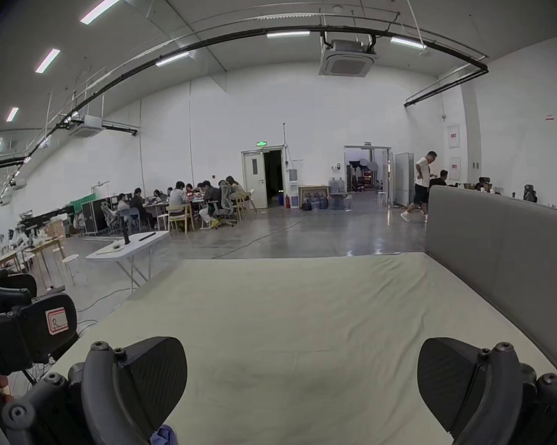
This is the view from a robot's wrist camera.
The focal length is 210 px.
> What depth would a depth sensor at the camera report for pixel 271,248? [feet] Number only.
11.0
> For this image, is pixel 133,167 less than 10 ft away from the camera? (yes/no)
no
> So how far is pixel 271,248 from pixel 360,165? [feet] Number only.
19.2
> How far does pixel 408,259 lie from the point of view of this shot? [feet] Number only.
4.0
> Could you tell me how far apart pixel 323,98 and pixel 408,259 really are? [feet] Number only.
22.8
